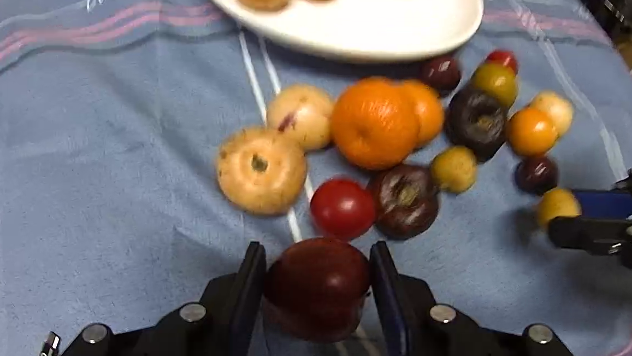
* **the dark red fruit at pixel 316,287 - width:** 3cm
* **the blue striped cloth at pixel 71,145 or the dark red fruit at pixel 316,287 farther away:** the blue striped cloth
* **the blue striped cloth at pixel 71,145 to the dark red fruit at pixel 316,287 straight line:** 17cm
